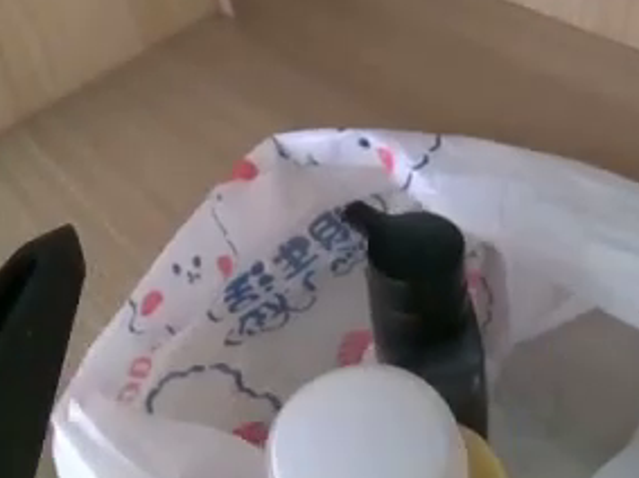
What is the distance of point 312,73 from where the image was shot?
0.545 metres

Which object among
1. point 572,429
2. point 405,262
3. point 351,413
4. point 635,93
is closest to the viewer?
point 351,413

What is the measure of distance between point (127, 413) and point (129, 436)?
12 mm

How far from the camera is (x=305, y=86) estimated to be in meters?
0.535

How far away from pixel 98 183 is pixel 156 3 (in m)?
0.179

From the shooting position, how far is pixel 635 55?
1.668 ft

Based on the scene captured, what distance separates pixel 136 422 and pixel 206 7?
441 millimetres

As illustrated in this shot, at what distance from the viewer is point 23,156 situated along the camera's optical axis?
524 millimetres

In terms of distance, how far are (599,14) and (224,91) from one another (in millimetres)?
265

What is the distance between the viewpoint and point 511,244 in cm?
30.5

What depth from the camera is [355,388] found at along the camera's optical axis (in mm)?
140

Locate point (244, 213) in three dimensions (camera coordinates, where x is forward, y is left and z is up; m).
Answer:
(0.347, 0.035, 0.012)

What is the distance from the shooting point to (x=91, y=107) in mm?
555

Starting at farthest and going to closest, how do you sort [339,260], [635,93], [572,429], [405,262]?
[635,93], [339,260], [572,429], [405,262]

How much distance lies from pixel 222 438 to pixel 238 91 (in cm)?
31.6

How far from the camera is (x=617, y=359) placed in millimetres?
328

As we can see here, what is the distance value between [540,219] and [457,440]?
0.605 ft

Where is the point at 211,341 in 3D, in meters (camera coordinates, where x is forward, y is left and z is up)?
(0.339, 0.050, -0.048)

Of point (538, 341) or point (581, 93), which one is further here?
point (581, 93)

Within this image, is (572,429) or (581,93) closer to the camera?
(572,429)

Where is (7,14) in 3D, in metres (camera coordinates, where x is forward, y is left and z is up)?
(0.521, 0.217, 0.156)

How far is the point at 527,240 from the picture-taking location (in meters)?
0.300

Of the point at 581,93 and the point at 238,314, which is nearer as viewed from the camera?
the point at 238,314
